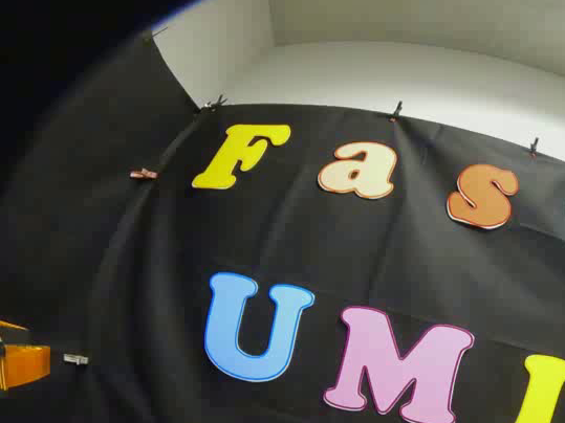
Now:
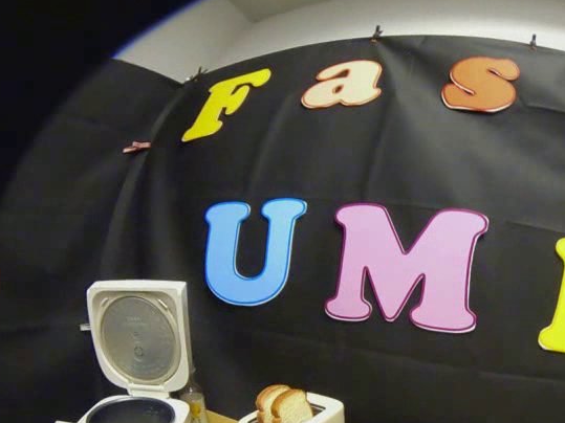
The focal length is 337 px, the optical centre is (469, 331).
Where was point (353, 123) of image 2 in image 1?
[365, 212]
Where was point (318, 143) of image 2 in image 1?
[329, 228]
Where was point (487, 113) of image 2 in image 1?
[484, 229]
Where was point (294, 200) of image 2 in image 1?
[302, 290]
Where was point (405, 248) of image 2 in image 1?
[401, 355]
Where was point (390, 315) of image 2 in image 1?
[382, 409]
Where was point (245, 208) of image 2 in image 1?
[253, 286]
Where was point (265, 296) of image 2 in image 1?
[267, 376]
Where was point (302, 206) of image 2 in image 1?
[310, 298]
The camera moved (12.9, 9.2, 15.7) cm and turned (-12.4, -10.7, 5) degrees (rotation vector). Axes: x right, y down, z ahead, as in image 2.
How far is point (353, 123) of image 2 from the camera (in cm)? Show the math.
In image 1: (365, 212)
Lens distortion: too large to triangulate
Depth ≈ 70.3 cm
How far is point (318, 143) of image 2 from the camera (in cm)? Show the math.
In image 1: (329, 228)
Lens distortion: too large to triangulate
Depth ≈ 70.8 cm
